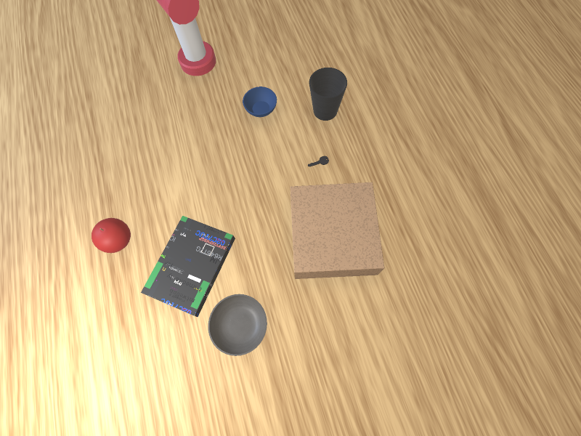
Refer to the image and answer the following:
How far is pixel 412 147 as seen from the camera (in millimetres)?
890

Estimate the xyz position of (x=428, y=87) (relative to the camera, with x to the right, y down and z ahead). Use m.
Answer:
(0.372, -0.352, 0.955)

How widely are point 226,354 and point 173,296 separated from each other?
167mm

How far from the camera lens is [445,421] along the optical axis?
676 mm

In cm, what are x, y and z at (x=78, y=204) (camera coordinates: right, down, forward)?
(-51.6, -3.3, 86.2)

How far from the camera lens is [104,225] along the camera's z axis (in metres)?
0.763

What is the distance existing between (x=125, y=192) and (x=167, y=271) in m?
0.246

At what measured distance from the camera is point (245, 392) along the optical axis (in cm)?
70.4

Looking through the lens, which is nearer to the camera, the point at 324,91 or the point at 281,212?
the point at 281,212

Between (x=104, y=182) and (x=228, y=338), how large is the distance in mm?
498

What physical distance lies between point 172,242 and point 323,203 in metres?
0.349

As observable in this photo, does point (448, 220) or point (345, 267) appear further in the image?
point (448, 220)

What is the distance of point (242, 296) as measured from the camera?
0.743 metres

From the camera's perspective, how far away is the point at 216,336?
0.728m

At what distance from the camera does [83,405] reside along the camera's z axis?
2.310ft

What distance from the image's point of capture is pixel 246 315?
753 mm

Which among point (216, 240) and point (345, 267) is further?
point (216, 240)
